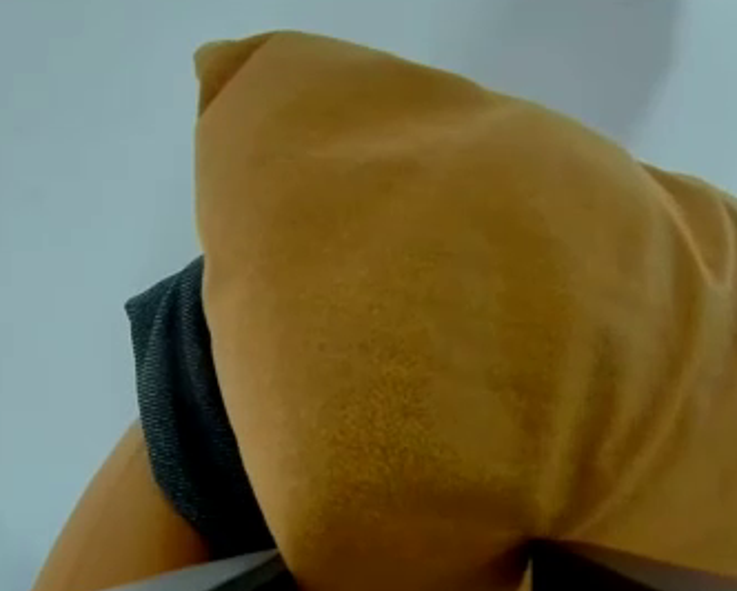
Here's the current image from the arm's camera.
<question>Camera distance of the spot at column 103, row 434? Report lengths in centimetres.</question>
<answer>24.8 cm</answer>
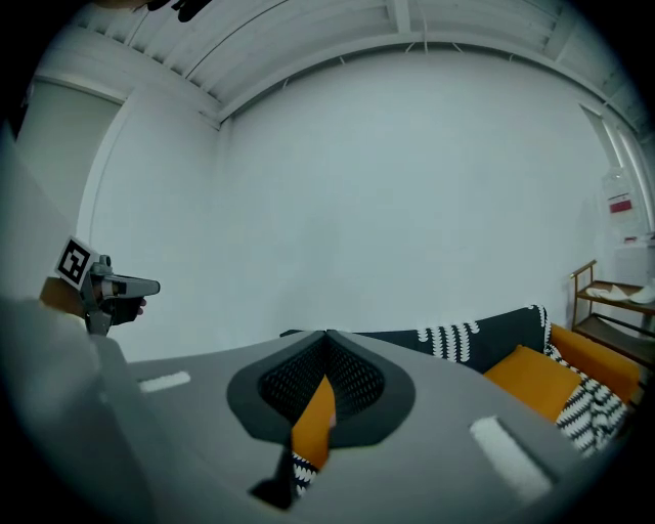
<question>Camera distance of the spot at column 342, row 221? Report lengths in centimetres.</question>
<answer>80.7 cm</answer>
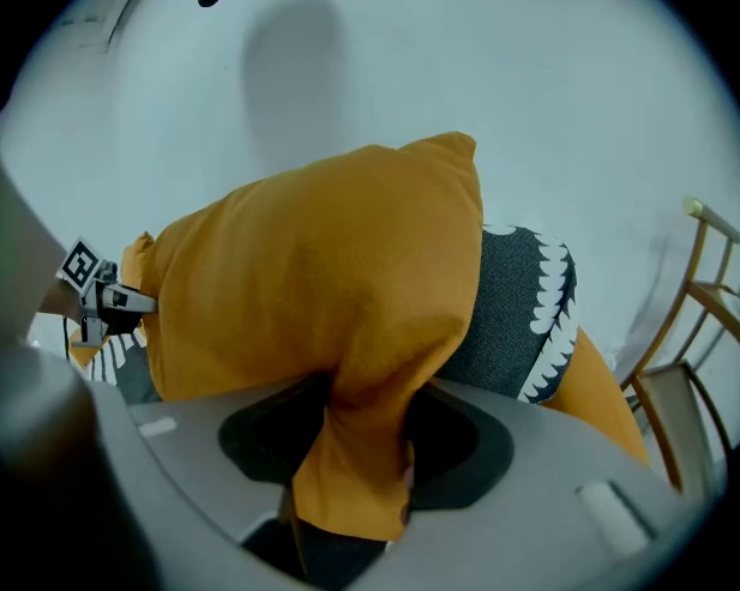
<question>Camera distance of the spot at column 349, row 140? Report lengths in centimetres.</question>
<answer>19.5 cm</answer>
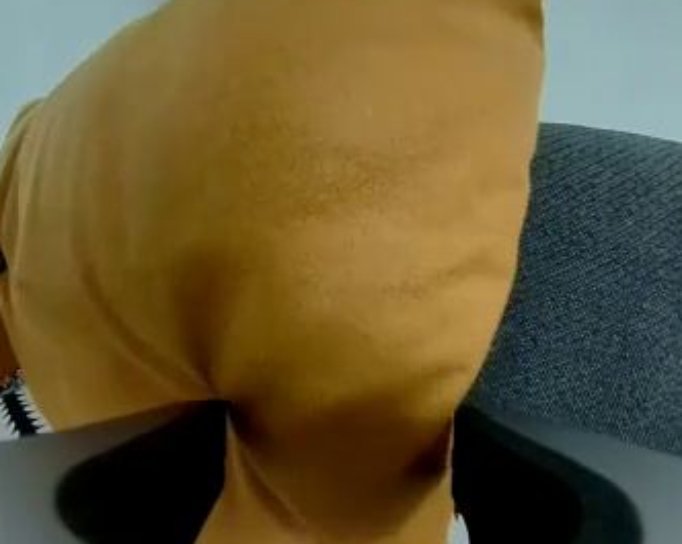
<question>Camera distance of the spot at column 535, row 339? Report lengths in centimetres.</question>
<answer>16.2 cm</answer>
